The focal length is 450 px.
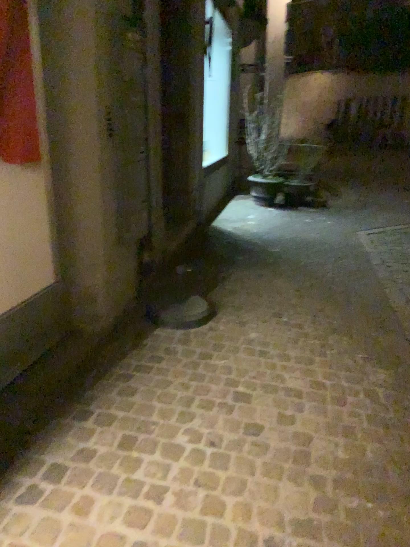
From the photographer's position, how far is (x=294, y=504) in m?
1.63

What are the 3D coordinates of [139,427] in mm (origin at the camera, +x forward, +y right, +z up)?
(1970, -285, -697)

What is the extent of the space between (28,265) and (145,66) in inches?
53.9

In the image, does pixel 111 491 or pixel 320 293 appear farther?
pixel 320 293

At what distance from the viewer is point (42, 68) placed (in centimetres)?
233

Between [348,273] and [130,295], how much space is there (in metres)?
2.09

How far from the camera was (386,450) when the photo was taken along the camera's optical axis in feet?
6.19

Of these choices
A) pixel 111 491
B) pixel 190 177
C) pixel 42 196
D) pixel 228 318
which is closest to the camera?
pixel 111 491

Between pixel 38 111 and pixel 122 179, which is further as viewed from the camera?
pixel 122 179

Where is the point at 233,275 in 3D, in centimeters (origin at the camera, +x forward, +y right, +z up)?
(381, 24, -7)

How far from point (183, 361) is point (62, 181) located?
47.1 inches

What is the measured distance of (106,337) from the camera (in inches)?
106

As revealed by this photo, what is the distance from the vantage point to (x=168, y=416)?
2049 millimetres

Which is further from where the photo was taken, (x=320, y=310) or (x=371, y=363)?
(x=320, y=310)

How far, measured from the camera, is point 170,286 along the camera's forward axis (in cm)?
346

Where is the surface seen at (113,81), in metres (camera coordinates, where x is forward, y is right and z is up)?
(2.48, -0.50, 1.02)

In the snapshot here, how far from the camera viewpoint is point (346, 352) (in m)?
2.69

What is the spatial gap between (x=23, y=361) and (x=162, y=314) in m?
0.93

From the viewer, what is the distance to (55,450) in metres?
1.81

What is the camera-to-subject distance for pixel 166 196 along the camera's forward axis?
4.80 meters

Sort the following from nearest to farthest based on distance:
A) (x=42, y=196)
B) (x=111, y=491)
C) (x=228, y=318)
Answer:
(x=111, y=491) → (x=42, y=196) → (x=228, y=318)

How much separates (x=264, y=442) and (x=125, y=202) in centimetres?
162

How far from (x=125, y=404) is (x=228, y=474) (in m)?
0.62
